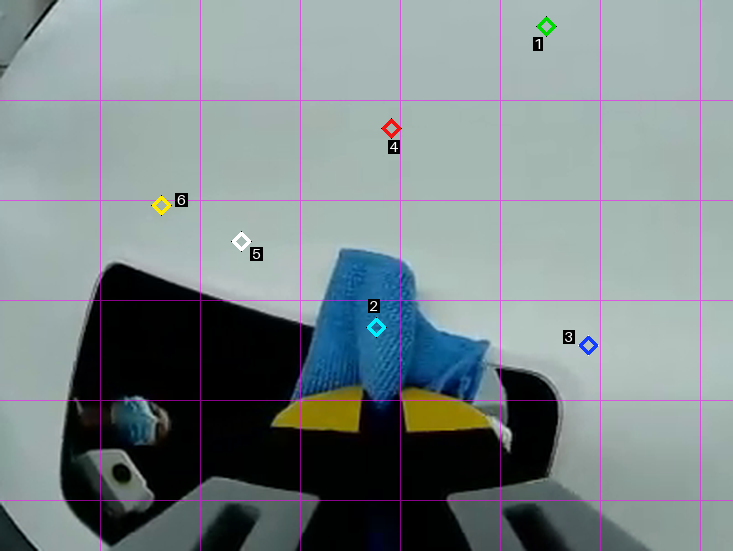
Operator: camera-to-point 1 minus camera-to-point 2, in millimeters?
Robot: ~50 millimeters
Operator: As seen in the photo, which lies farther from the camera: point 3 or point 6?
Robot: point 6
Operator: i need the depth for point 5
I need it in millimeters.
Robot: ~160 millimeters
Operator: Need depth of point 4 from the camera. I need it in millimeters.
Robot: ~160 millimeters
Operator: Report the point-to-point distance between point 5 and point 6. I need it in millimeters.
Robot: ~56 millimeters
